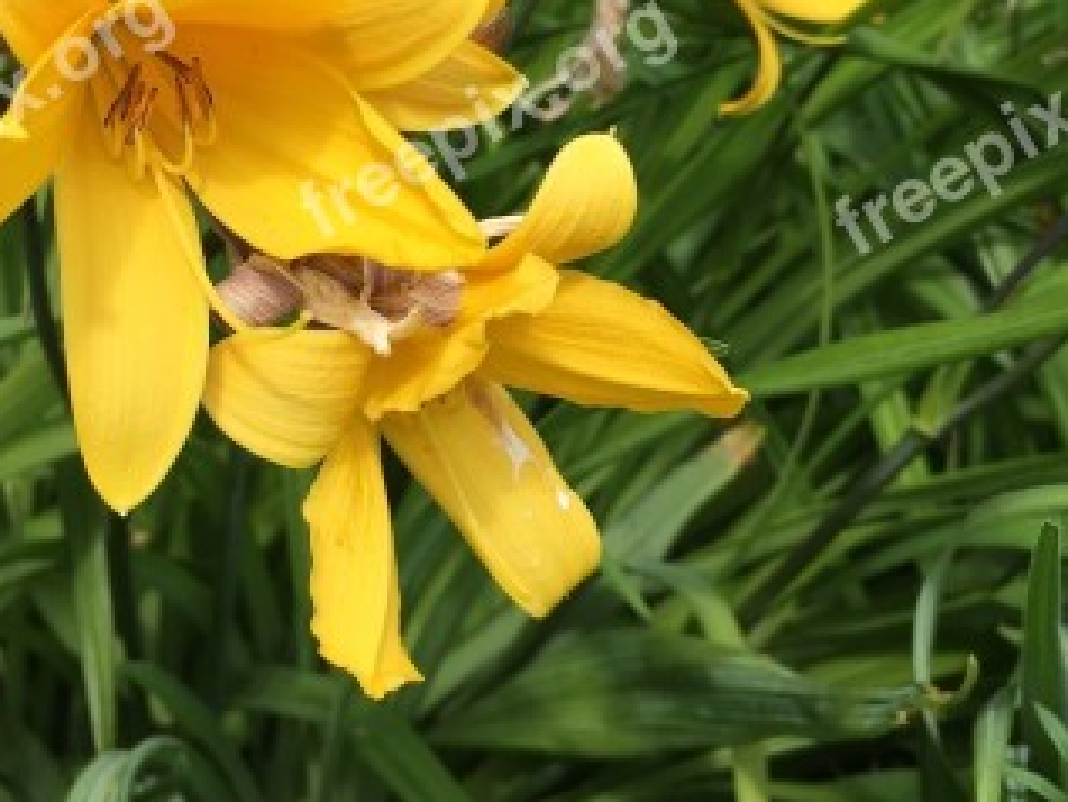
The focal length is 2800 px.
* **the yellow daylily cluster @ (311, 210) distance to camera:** 40.8 cm.
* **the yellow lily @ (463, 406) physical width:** 6.8 cm.
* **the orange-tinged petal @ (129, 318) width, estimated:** 2.0 cm.
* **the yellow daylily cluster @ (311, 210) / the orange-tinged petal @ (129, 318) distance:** 3.1 cm.
